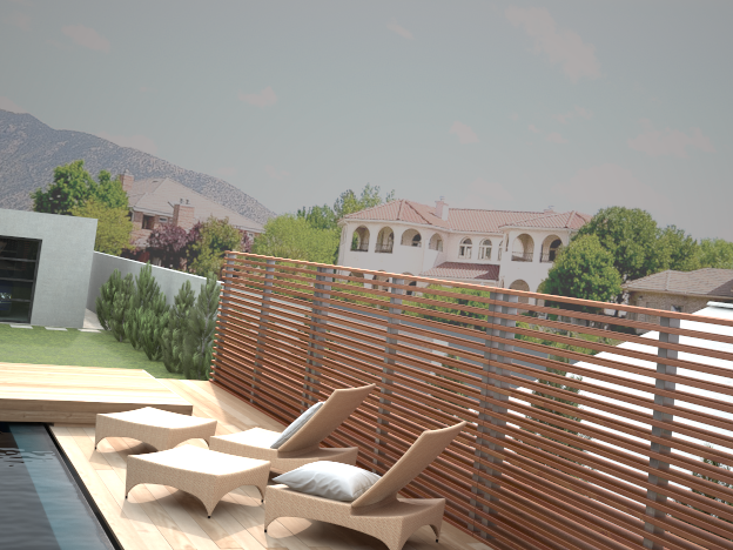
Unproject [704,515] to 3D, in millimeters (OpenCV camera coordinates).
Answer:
(1775, 1251, 5576)

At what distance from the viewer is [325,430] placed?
874 cm

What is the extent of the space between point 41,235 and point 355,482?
69.4 ft

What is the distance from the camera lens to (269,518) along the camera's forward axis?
713cm

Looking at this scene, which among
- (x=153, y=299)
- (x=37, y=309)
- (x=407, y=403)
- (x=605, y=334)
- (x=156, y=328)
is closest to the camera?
(x=605, y=334)

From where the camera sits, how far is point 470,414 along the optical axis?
7827 mm

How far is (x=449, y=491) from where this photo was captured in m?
7.99

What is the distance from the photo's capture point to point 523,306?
282 inches

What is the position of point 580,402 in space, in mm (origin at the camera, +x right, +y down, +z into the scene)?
(1317, 774, 6463)

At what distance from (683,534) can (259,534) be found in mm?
2825

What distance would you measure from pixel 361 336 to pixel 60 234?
737 inches

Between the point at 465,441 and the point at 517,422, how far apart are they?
0.72 m

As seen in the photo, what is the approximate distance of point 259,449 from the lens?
8507mm

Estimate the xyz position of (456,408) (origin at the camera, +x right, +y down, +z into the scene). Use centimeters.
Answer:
(69, 100, 806)

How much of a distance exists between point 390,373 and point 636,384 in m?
3.50

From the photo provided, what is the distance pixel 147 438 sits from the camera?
8.99 metres

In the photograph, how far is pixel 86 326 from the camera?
27602mm

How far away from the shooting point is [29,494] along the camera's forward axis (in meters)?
7.57

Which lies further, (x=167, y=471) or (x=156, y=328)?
(x=156, y=328)

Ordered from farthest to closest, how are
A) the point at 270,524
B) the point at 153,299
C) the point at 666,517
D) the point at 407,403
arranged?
the point at 153,299 > the point at 407,403 > the point at 270,524 > the point at 666,517

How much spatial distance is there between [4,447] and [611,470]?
5248mm

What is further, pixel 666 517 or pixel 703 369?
pixel 666 517

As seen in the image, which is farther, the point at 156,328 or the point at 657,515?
the point at 156,328
